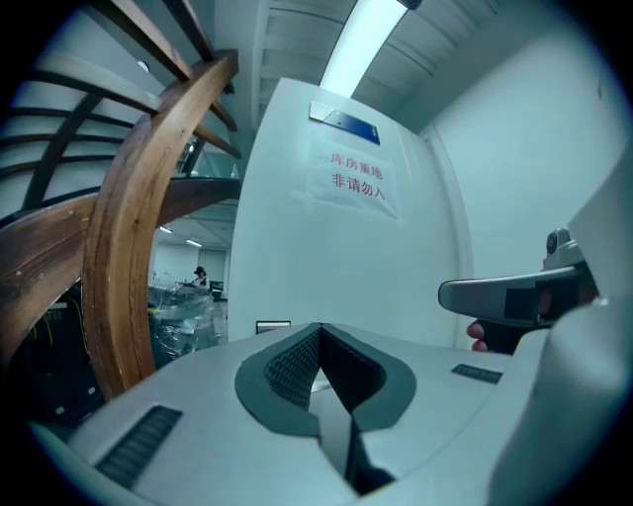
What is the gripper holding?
The gripper doesn't appear to be holding anything.
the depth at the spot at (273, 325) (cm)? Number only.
27.2
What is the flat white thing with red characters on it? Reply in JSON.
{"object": "paper sign"}
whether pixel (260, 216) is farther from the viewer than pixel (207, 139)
Nope.
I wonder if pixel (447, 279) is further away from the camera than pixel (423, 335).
Yep.
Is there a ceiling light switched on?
Yes, a ceiling light is on.
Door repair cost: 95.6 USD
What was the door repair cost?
The door repair cost was 95.6 USD.
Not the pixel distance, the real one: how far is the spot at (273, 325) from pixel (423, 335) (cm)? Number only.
49.0
